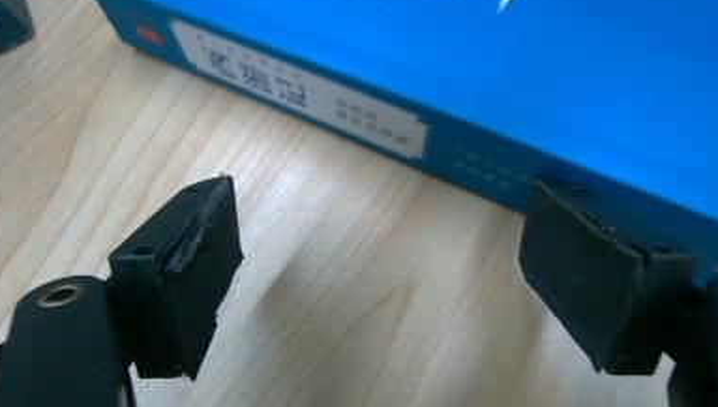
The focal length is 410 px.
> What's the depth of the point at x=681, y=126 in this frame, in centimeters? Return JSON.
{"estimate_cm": 9.4}
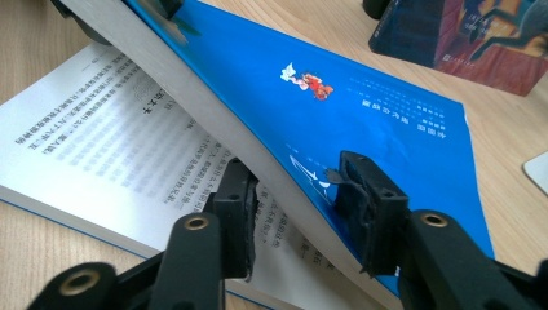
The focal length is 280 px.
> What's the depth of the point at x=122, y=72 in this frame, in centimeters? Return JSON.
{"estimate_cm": 18.6}
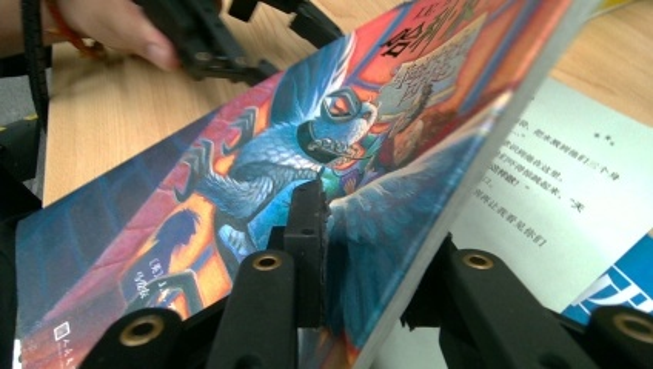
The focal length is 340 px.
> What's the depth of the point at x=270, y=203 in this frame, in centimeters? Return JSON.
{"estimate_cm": 13.7}
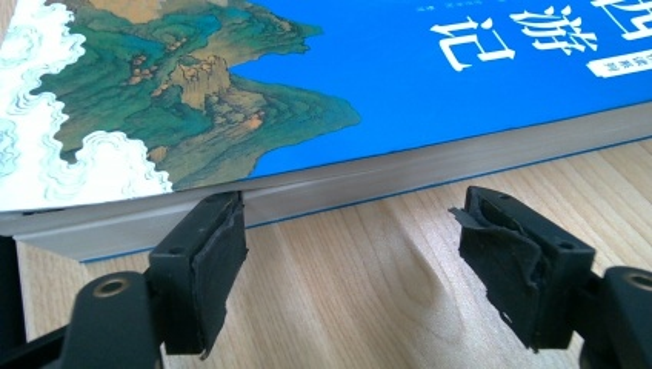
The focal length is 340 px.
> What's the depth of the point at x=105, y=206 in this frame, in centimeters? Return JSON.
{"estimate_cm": 8.0}
